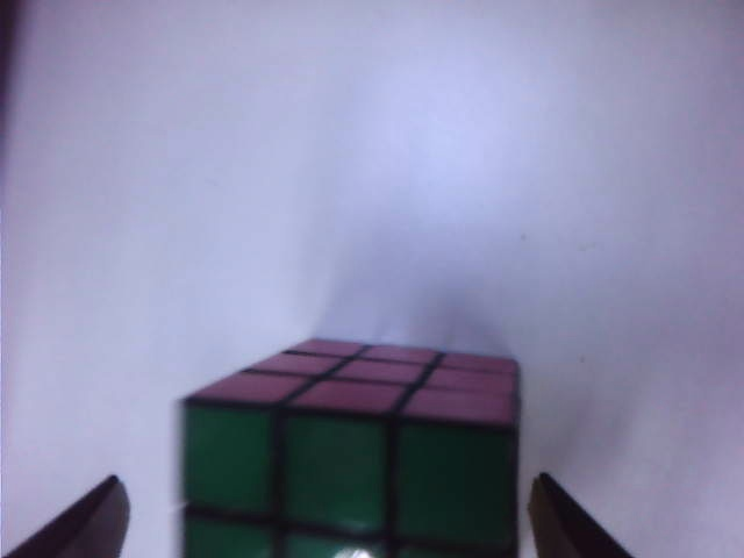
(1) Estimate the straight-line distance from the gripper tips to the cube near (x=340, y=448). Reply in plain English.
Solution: Straight-line range from the fingertips to the cube near (x=340, y=448): 0.5 inches.
